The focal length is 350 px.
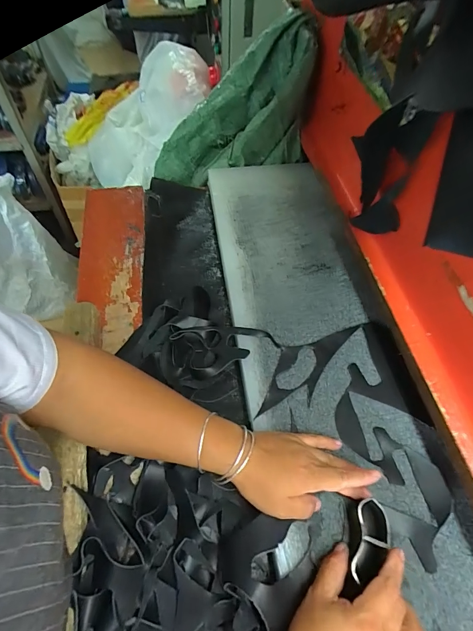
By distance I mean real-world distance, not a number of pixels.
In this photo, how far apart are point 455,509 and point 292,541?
18.7 cm

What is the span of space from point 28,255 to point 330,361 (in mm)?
1241

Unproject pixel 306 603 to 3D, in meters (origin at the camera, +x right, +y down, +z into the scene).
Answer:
(0.064, 0.262, 0.317)

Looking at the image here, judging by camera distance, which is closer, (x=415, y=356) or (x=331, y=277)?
(x=415, y=356)

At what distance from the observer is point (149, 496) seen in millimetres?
394

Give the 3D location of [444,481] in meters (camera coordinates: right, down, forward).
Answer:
(0.241, 0.192, 0.403)

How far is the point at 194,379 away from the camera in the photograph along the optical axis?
1.610 feet

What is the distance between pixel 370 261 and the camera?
50.5cm

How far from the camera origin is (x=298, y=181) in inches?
26.00

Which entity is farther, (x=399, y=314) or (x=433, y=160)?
(x=399, y=314)

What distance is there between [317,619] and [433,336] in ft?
1.032

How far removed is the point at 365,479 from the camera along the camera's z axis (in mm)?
363

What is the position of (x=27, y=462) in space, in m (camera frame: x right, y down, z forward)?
(-0.143, 0.101, 0.239)

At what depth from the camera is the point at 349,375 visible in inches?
18.84

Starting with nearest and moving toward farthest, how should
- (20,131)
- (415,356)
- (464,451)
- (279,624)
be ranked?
(279,624) < (464,451) < (415,356) < (20,131)

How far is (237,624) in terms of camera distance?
0.322 m

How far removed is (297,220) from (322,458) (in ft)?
1.339

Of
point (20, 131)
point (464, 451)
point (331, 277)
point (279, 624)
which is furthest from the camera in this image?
point (20, 131)

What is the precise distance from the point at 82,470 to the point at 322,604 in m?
0.276

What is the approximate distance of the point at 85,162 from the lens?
123.1cm

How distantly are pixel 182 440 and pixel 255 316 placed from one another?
22.1 centimetres

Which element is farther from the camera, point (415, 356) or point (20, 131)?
point (20, 131)

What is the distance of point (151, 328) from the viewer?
20.16 inches
